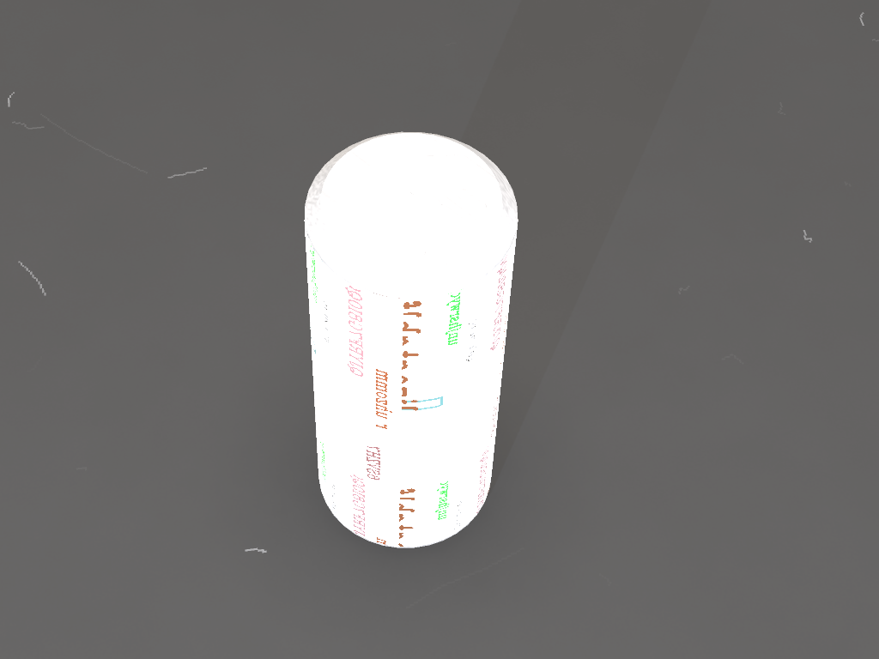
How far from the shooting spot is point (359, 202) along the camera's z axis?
1.387 ft

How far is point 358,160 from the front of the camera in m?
0.431

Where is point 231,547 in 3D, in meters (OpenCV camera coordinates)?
(-0.063, 0.066, 0.517)

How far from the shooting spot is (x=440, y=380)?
0.443 metres

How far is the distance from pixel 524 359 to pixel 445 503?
0.260 feet

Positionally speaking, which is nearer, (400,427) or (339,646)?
(400,427)

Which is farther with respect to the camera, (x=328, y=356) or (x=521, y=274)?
(x=521, y=274)

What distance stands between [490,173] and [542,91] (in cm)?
20.8

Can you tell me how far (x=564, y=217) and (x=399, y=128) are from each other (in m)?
0.070

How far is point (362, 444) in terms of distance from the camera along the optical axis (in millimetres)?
472

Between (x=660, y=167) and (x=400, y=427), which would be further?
(x=660, y=167)

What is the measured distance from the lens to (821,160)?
614 millimetres

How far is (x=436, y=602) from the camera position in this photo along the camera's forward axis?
50.8 cm

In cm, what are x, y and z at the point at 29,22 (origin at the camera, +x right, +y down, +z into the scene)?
(-15.3, -11.5, 64.3)

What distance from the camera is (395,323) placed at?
0.421m

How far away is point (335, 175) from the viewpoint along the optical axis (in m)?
0.428

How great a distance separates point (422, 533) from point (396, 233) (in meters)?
0.123
